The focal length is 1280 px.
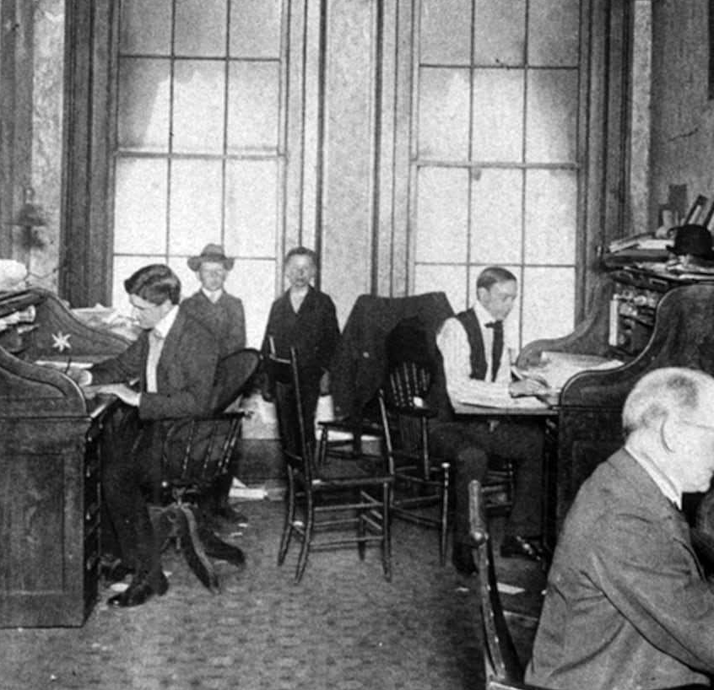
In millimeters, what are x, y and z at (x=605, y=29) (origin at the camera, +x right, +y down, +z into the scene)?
(1750, -2223, 9051)

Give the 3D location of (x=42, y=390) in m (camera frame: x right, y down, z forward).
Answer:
(-1.27, 0.18, 5.16)

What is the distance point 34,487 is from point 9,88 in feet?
12.8

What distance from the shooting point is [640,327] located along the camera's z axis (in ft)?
23.3

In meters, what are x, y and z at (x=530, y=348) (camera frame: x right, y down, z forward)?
(1.01, 0.02, 7.54)

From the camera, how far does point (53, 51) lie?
29.2 feet

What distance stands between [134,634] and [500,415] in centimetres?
209

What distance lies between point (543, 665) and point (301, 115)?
6684 millimetres

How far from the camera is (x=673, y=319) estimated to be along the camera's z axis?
6125 mm

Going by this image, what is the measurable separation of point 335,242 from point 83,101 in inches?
80.0

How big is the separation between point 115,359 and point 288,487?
42.9 inches

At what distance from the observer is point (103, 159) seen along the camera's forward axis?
29.6 feet

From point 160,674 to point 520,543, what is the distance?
230 centimetres

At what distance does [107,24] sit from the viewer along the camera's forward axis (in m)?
8.95

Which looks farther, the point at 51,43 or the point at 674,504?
the point at 51,43

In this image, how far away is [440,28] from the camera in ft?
29.9

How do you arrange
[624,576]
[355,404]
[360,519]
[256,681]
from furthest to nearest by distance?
[355,404] → [360,519] → [256,681] → [624,576]

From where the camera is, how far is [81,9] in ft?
29.2

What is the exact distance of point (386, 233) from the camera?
9110 mm

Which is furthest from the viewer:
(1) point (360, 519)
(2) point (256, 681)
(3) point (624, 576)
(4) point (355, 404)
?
(4) point (355, 404)

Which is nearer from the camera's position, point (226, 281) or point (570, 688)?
point (570, 688)

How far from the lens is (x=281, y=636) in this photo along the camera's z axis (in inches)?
207

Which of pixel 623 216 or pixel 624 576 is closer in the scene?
pixel 624 576
